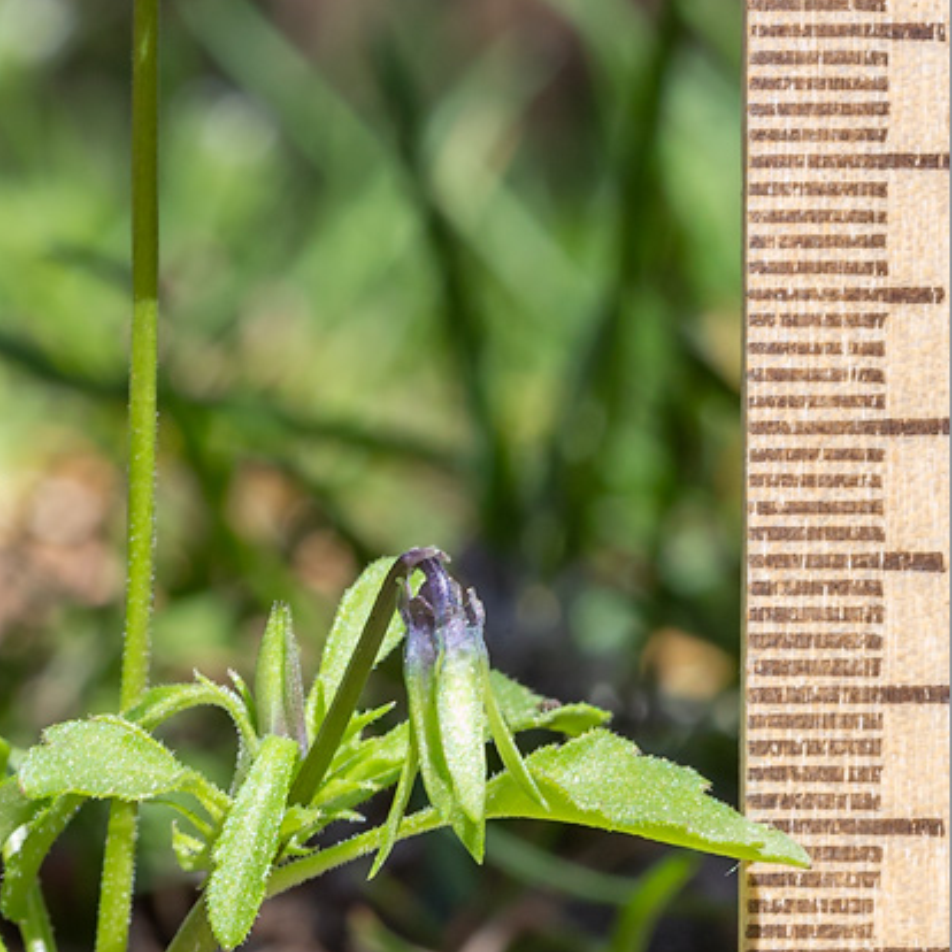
Q1. Guess how far the lobed leaf @ 640,801 is from the lens. Report lengths in meters.
A1. The camera is 0.205 m from the lobed leaf @ 640,801.

Q2. What depth does the camera see the green stem @ 148,323 at (meters)?
A2. Maybe 0.216 m.

Q3. Can you tell how far pixel 769,891 is from the camera (meters)?
A3. I'd estimate 0.229 m.

Q4. Compute the depth of pixel 835,369 in camera coordinates. Report lengths in meters.
A4. Estimated at 0.229 m.

Q5. What is the distance between the camera and pixel 858,454 (meters)?
A5. Pixel 858,454 sits about 0.229 m away.

